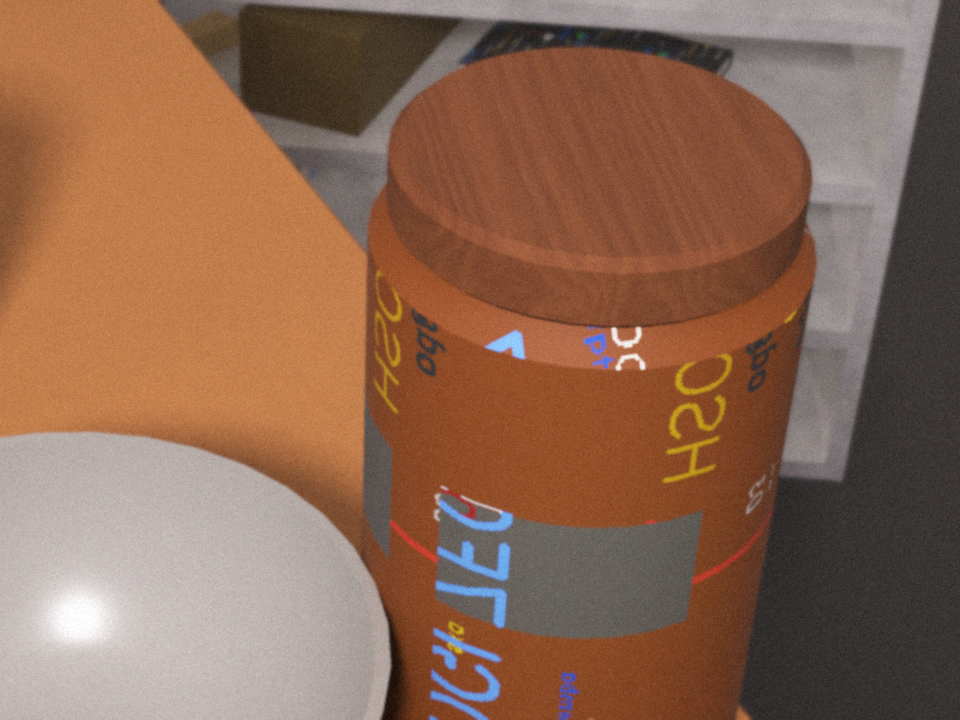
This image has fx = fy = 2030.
The jar at (579, 385) appears at a camera distance of 35.6 cm.
For the spot at pixel (31, 421) versus the spot at pixel (169, 633), closer to the camera is the spot at pixel (169, 633).
In terms of distance to the camera, between the spot at pixel (636, 155) and the spot at pixel (835, 319) the larger belongs to the spot at pixel (835, 319).
Comparing how far the spot at pixel (164, 394) and the spot at pixel (609, 107) are from the camera, the farther is the spot at pixel (164, 394).
The camera's distance to the spot at pixel (706, 712) comes out to 42.4 cm.
